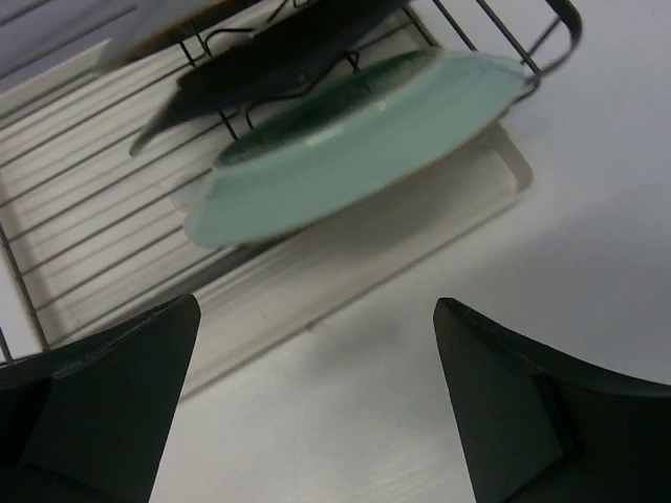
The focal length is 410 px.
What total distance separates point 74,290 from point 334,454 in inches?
9.65

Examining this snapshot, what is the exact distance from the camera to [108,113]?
0.347 meters

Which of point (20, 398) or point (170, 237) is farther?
point (170, 237)

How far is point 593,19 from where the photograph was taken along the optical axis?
359mm

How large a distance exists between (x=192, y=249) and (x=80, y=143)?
14.0 cm

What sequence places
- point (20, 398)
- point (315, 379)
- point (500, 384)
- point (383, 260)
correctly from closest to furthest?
1. point (20, 398)
2. point (500, 384)
3. point (383, 260)
4. point (315, 379)

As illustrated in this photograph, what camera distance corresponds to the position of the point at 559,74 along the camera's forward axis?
35.2 cm

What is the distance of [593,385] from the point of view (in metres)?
0.071

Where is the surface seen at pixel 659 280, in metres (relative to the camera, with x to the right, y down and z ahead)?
(0.259, 0.017, 0.318)

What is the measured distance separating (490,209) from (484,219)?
32 millimetres

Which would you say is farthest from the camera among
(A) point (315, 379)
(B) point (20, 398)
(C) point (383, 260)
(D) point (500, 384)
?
(A) point (315, 379)

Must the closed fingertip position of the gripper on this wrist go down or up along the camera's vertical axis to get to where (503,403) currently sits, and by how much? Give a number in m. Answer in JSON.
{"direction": "down", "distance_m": 0.018}

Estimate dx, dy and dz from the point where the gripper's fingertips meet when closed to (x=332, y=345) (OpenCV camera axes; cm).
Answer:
(0.7, 5.3, 18.0)

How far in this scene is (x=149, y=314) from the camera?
0.116 metres

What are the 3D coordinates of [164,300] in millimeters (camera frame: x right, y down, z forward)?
(-130, 33, 318)

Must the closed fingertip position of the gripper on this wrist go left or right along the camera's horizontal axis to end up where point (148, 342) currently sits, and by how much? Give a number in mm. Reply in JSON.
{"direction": "left", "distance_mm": 42}

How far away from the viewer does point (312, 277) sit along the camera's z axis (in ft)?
1.012

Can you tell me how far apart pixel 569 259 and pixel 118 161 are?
379 mm

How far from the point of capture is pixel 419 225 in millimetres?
307

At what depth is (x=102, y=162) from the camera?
0.343m

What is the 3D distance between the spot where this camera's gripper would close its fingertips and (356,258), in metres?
0.160

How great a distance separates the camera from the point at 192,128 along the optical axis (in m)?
0.341

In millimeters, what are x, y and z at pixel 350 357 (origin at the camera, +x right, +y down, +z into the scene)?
(15, 79, 326)

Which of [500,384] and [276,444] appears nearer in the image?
[500,384]

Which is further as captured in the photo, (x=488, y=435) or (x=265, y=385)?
(x=265, y=385)

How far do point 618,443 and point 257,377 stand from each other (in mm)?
296
